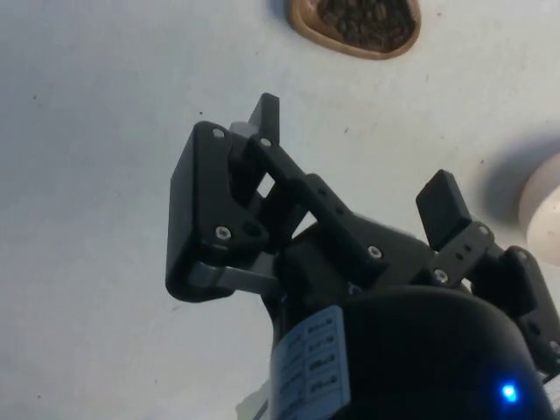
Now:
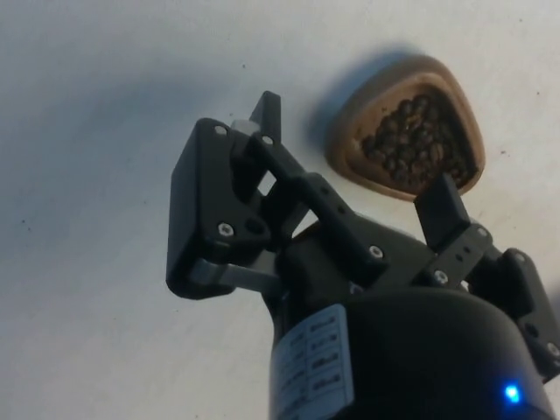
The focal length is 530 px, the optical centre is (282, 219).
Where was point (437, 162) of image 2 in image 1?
[382, 21]
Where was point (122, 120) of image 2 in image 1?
out of view
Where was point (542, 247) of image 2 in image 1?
[484, 109]
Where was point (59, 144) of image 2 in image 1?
[59, 18]
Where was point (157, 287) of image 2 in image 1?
[151, 160]
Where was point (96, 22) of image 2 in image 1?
out of view
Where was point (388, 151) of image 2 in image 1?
[339, 13]
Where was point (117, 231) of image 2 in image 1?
[113, 103]
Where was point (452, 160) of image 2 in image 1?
[395, 19]
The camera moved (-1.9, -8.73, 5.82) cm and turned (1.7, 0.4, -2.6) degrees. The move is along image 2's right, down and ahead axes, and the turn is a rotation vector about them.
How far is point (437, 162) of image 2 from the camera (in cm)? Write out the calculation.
Match in image 1: (382, 21)
Lens distortion: small
Corrected for the turn = (382, 21) rotated by (-1.7, -0.4, 2.6) degrees = (386, 44)
Shift in y = 44 − 162 = -118 px
Pixels from centre = 44 − 219 = -175 px
Depth = (focal length × move down − pixels from centre × move ahead) / shift = (530 × (-8.73) − (-175) × 5.82) / (-118) = (-4626.9 − (-1018.5)) / (-118) = -3608.4 / (-118) = 30.6 cm
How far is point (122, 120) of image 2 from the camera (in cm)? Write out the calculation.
Match in image 1: out of view, so can't triangulate
Depth by eye ≈ 29.1 cm
